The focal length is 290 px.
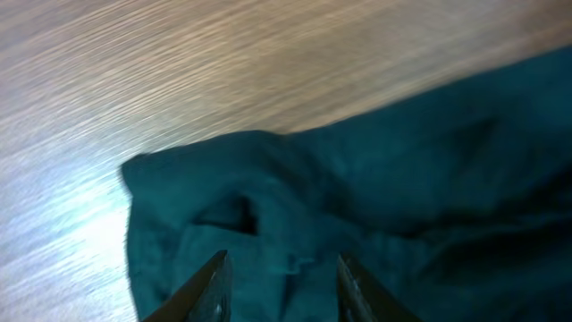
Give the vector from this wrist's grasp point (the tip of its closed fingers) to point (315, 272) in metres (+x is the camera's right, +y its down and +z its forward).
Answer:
(0.020, 0.037, 0.090)

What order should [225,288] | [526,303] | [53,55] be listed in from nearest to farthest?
[225,288], [526,303], [53,55]

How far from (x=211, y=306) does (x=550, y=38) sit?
26.4cm

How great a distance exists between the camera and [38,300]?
0.190m

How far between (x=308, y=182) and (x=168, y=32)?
144 mm

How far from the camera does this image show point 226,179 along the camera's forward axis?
18.4cm

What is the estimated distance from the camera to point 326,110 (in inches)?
7.72

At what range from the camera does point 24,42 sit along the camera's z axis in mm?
206

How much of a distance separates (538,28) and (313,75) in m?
0.159

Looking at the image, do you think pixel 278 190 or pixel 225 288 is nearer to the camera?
pixel 225 288

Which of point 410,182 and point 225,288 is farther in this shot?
point 410,182

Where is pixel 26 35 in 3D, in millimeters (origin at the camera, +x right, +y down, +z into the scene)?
(-187, -91, 207)

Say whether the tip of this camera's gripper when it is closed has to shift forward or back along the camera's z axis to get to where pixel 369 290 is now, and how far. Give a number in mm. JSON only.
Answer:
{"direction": "back", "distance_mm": 28}

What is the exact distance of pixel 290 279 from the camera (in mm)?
184

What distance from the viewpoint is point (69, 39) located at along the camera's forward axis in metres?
0.205

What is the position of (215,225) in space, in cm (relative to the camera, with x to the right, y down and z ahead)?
(-4.6, 4.2, 18.8)

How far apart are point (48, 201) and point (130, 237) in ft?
0.209

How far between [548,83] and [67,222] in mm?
338

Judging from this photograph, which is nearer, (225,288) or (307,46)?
(225,288)

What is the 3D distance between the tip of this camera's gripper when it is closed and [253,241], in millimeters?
93

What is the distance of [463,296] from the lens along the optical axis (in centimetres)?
18.2

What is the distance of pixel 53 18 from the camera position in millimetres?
207

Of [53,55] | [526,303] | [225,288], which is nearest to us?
[225,288]

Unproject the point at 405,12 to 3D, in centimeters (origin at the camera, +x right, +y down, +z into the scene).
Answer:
(8.3, -10.4, 20.1)

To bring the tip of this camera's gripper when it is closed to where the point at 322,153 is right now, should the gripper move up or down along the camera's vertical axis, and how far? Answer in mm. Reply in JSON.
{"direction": "up", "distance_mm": 39}

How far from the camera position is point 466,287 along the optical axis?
0.598 feet

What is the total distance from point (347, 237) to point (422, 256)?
5.0 centimetres
